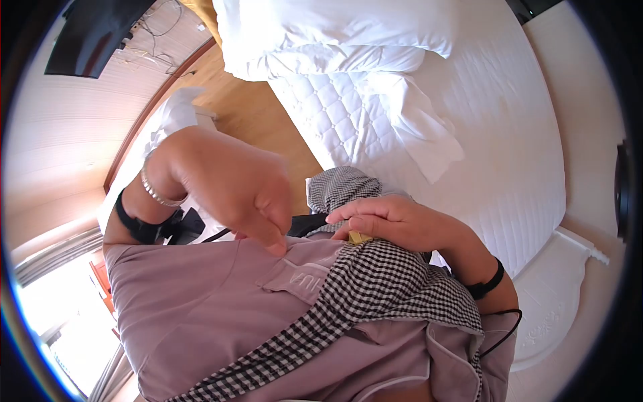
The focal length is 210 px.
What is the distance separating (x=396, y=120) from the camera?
0.654 meters

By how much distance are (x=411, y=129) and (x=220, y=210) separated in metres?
0.682

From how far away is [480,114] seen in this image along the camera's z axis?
24.44 inches

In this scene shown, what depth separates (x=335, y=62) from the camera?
482 millimetres

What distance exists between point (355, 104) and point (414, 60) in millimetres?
261

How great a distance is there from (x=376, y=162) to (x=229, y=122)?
1140mm

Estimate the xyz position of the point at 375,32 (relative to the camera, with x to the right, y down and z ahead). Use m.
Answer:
(0.140, -0.391, 0.380)

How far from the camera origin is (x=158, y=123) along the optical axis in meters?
0.763

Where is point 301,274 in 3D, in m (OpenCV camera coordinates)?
(-0.014, 0.067, 0.156)

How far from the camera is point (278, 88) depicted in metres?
0.636

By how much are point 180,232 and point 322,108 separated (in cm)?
59.3

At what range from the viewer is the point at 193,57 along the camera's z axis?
3.869ft

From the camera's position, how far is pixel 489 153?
64.9 centimetres

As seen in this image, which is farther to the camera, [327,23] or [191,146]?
[327,23]

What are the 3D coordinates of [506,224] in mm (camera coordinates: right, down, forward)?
(959, 166, 706)

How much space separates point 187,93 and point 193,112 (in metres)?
0.147

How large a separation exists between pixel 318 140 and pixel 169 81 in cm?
155.4

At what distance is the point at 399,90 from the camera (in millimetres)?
581

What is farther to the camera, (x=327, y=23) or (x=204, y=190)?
(x=327, y=23)

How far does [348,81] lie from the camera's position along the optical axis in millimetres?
624
